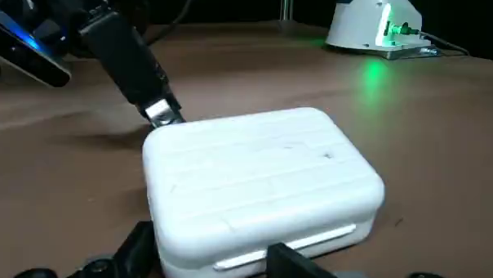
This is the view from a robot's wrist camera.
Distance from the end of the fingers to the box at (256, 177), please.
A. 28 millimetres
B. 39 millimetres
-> B
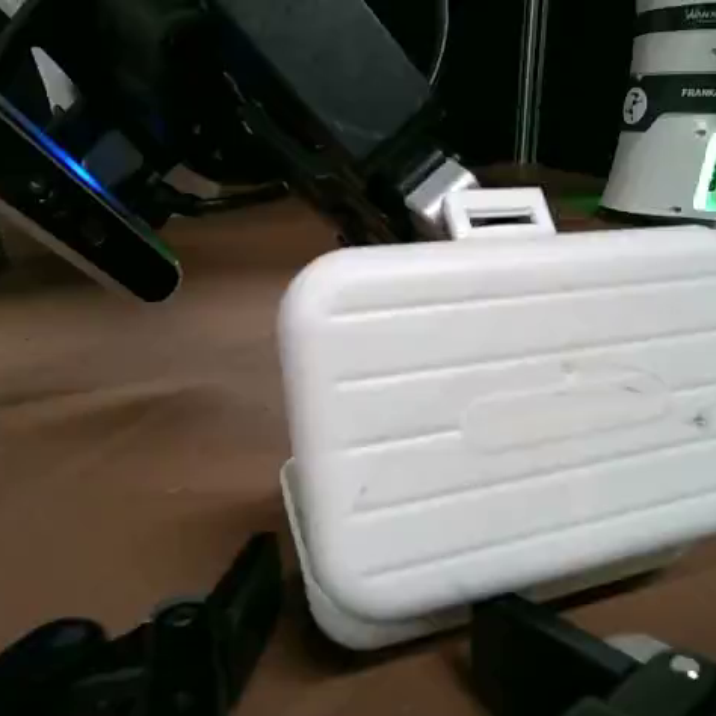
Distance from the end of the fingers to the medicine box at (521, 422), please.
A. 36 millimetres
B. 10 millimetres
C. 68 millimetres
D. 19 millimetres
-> C
